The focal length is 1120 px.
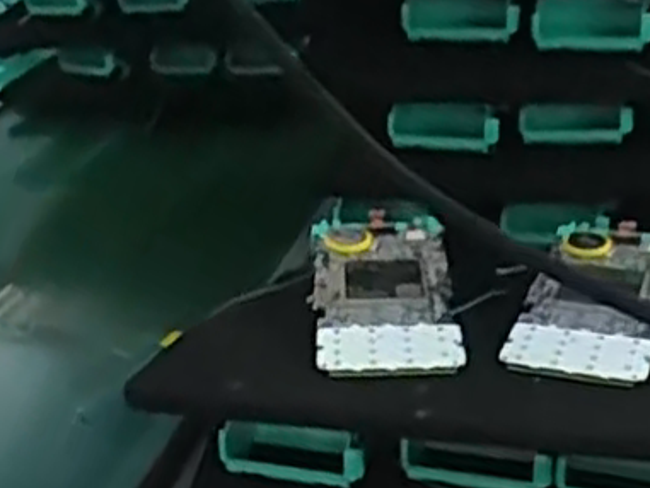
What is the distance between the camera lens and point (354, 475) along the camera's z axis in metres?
0.51

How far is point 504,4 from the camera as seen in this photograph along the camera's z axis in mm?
676

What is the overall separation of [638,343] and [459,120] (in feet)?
0.77

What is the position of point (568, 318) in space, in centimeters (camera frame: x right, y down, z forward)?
(11.5, 3.5, 51.8)

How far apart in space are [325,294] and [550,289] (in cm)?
11.0

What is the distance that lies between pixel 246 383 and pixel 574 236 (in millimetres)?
210

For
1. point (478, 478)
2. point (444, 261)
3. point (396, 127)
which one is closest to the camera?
point (478, 478)

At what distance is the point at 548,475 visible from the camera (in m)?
0.49

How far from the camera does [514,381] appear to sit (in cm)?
48.1

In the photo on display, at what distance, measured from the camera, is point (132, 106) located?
116.6 cm

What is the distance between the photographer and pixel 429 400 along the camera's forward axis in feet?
1.51

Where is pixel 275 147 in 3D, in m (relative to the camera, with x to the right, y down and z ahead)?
(-0.045, -0.088, 1.036)

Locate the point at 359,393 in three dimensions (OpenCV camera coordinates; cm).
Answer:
(1.5, 6.3, 46.9)

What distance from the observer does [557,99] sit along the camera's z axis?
2.240ft

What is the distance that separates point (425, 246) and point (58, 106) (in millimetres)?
693

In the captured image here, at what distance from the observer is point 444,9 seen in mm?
670

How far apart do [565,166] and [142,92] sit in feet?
1.87

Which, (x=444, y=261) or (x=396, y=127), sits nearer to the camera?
(x=444, y=261)

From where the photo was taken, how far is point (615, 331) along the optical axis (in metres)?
0.51

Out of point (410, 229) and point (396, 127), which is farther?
point (396, 127)

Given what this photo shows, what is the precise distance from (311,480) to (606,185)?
30.5 centimetres

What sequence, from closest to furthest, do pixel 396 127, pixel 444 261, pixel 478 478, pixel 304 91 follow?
pixel 478 478 → pixel 444 261 → pixel 396 127 → pixel 304 91

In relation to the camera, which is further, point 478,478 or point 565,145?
point 565,145
